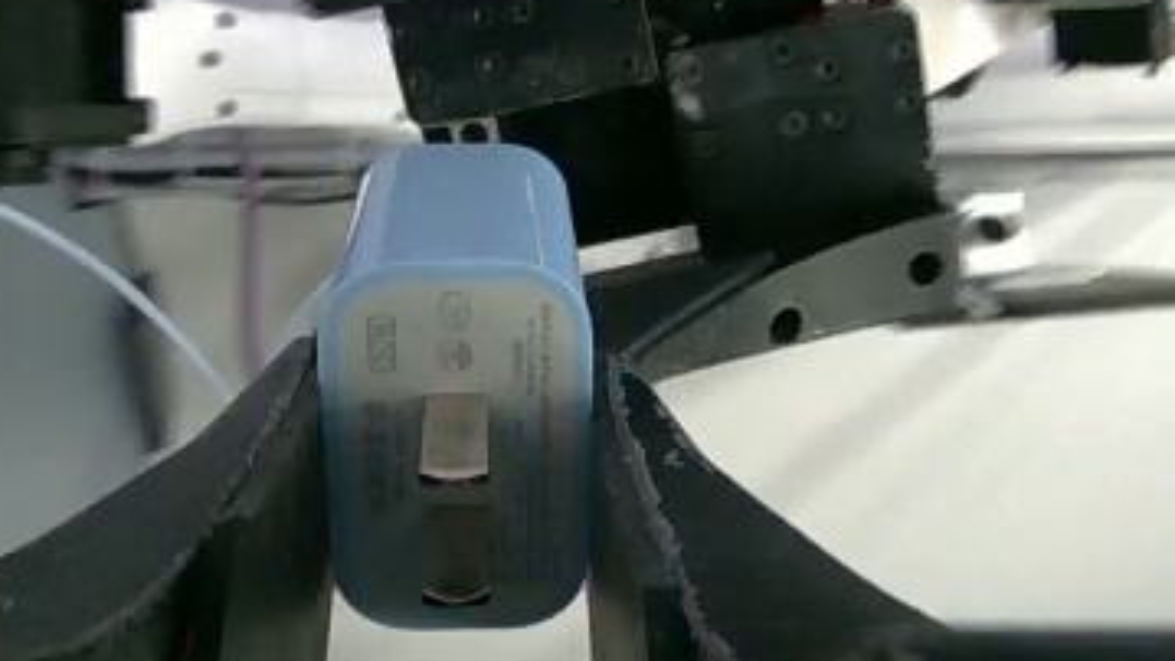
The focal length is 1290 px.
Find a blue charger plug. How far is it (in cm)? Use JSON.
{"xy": [456, 325], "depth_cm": 12.6}
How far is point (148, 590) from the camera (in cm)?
7.3
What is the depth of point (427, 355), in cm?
12.6
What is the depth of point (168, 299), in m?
1.01
